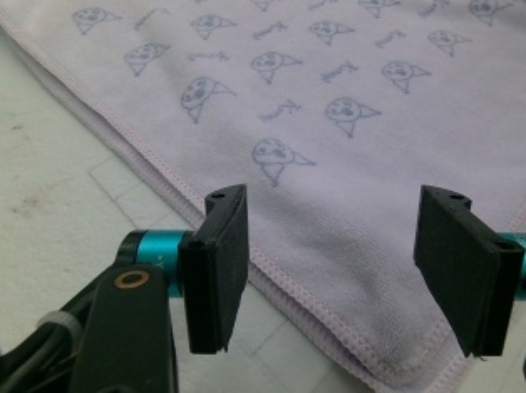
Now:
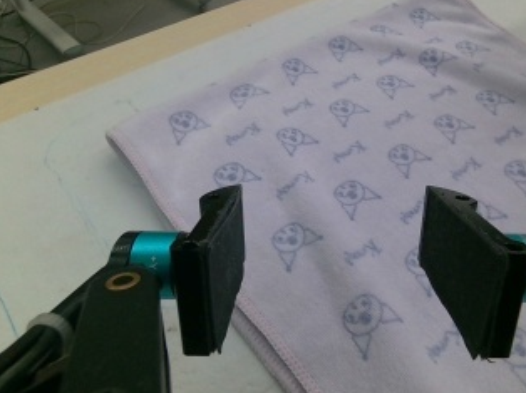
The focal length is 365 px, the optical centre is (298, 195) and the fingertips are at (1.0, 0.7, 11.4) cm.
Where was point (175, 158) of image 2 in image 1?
[34, 4]
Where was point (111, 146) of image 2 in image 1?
out of view
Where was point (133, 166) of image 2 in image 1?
out of view
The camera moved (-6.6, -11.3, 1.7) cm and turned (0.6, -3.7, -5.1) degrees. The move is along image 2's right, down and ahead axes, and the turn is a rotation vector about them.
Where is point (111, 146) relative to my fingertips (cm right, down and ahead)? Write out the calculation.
In image 1: out of view, so can't triangulate
Depth by eye ≈ 24.4 cm
Right of the camera = (x − centre x) × depth / focal length = (111 − 298) × 24.4 / 365 = -12.5 cm
Down from the camera = (y − centre y) × depth / focal length = (146 − 195) × 24.4 / 365 = -3.3 cm
Offset = (right, down, depth) − fingertips = (-12.5, -3.3, 24.4) − (1.0, 0.7, 11.4) = (-13.5, -4.0, 13.0) cm
Would closing now pinch that exact spot? no
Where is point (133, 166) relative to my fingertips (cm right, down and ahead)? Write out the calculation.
In image 1: out of view, so can't triangulate
Depth by eye ≈ 23.3 cm
Right of the camera = (x − centre x) × depth / focal length = (133 − 298) × 23.3 / 365 = -10.5 cm
Down from the camera = (y − centre y) × depth / focal length = (166 − 195) × 23.3 / 365 = -1.9 cm
Offset = (right, down, depth) − fingertips = (-10.5, -1.9, 23.3) − (1.0, 0.7, 11.4) = (-11.5, -2.6, 11.9) cm
Would closing now pinch that exact spot? no
